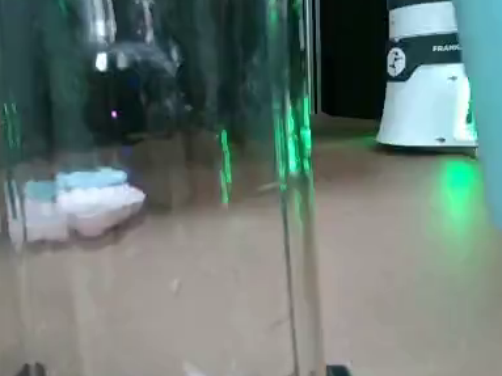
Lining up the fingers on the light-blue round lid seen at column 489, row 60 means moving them 7 centimetres to the right and 9 centimetres up.
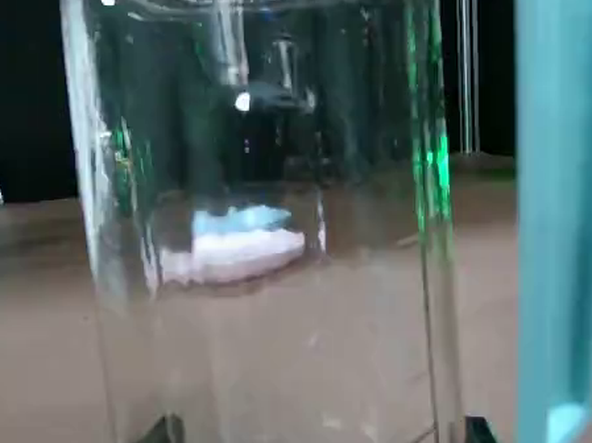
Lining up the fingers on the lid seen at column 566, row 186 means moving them 5 centimetres to the right and 7 centimetres up.
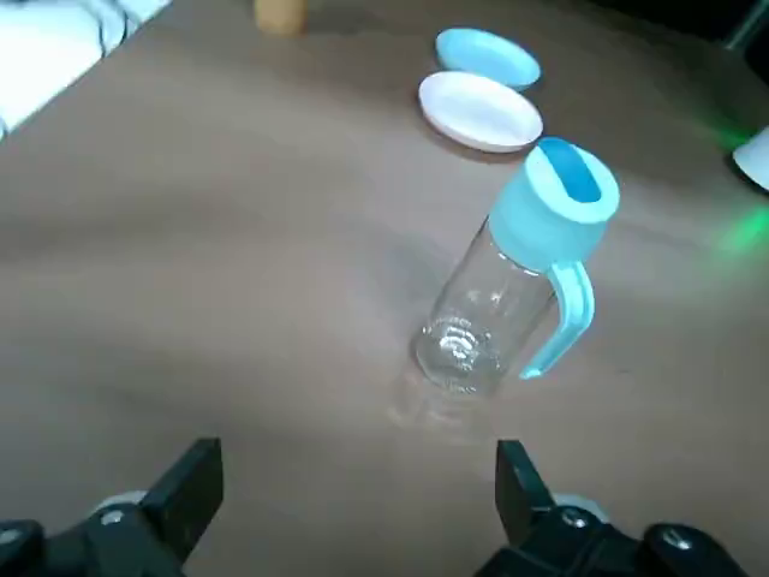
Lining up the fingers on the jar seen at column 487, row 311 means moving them 8 centimetres to the right and 2 centimetres up.
